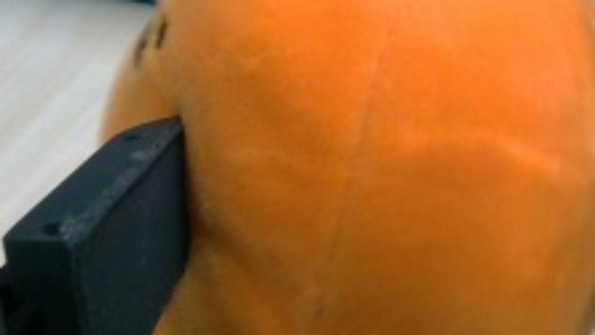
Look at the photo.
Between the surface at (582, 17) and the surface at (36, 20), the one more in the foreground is the surface at (582, 17).
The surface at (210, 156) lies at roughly 0.089 m from the camera.
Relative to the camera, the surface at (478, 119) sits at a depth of 0.080 m.
